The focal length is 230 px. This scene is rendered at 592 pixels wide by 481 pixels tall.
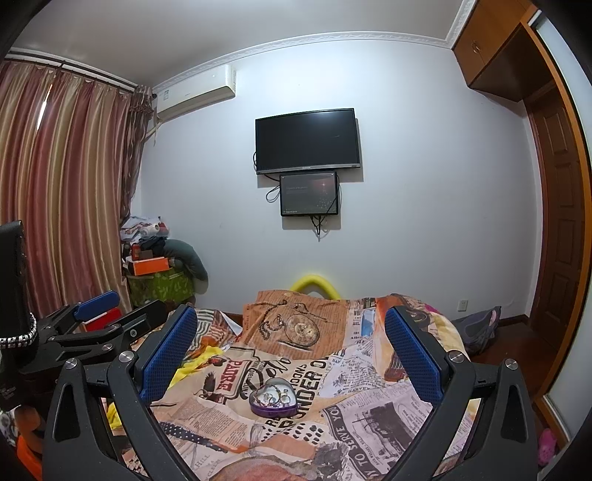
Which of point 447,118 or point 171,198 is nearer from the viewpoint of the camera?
point 447,118

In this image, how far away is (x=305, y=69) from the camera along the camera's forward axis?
57.23 inches

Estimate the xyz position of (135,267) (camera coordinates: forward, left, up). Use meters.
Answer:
(1.392, 1.116, -0.168)

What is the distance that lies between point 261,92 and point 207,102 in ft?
1.705

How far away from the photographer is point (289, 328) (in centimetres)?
77.6

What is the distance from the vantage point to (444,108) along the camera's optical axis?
121.9 cm

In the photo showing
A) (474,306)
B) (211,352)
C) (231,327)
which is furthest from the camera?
(474,306)

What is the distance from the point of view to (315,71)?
143.7 cm

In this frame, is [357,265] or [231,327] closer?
[231,327]

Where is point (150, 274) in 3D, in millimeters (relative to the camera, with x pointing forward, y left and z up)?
(1480, 1028, -225)

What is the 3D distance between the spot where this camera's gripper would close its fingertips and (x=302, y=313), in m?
0.763

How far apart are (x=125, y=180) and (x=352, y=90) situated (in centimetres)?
216.3

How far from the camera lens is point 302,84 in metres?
1.482

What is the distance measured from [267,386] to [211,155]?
5.879 feet

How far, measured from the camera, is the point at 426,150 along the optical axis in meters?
1.325

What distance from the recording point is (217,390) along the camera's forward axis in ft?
1.404

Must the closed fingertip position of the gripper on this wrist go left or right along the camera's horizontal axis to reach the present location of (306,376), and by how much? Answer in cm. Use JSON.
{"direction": "right", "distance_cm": 4.4}

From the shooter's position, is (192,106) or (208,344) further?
(192,106)

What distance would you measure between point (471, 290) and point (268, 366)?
168.9 cm

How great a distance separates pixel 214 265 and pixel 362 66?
2.060 meters

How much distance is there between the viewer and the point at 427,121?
50.55 inches

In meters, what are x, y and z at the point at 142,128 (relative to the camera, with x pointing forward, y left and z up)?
(1.788, 1.513, 1.198)

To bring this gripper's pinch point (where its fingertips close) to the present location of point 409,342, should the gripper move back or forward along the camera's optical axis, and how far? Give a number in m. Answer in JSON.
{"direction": "back", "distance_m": 0.045}

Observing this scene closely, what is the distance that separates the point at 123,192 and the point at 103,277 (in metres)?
0.848

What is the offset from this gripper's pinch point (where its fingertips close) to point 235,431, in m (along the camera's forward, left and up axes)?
(0.186, 0.101, -0.315)

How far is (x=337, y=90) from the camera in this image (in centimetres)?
142.4

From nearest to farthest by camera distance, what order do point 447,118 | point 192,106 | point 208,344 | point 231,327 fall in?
point 208,344
point 231,327
point 447,118
point 192,106
